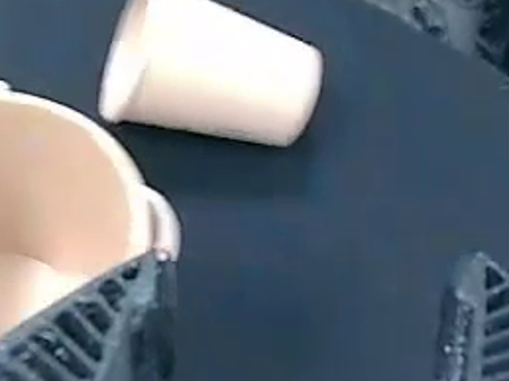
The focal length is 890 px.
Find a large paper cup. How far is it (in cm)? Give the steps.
Pixel: (193, 65)
Edge pixels: (115, 38), (305, 124)
Span in the image = sqrt((305 - 115)^2 + (124 - 38)^2) = 209 px
Real span ≈ 10.2 cm
Depth = focal length * real span / span in the image = 890 * 10.2 / 209 = 43.4 cm
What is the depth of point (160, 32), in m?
0.399
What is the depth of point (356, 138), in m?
0.473
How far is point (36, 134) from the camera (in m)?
0.238
